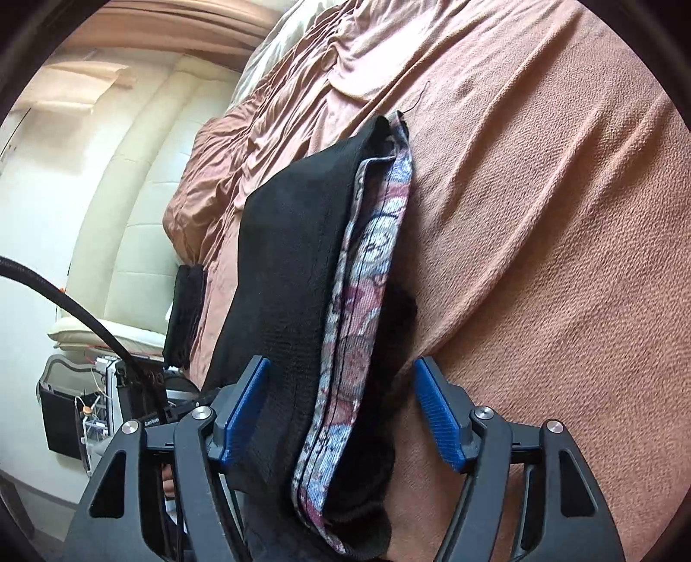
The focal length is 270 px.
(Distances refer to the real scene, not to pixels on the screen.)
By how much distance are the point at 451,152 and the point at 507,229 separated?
58 millimetres

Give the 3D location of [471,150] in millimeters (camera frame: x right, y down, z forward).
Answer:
(65, -72, 113)

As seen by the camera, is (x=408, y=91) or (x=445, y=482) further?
(x=408, y=91)

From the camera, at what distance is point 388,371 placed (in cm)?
13.5

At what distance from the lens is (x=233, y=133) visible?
0.74 meters

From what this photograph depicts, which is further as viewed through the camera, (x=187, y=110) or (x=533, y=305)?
(x=187, y=110)

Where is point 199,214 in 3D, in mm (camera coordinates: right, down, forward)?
(-429, -228, 700)

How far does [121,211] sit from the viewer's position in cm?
85.0

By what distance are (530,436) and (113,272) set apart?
1266 mm

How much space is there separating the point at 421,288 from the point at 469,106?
111 mm

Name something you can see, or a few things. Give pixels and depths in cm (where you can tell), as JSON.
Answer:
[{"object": "small black cloth", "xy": [186, 315], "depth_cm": 63.0}, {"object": "pants", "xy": [284, 259]}, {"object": "blanket", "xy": [539, 215], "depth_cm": 8.5}, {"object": "cream padded headboard", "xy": [129, 194], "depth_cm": 87.2}]

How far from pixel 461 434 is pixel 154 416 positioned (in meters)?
0.28

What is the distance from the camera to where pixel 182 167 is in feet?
3.35

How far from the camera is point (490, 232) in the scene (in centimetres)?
10.5

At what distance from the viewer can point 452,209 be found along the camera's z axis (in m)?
0.12

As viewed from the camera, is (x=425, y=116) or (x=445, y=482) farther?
(x=425, y=116)

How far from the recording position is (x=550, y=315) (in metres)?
0.08

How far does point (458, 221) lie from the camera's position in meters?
0.12
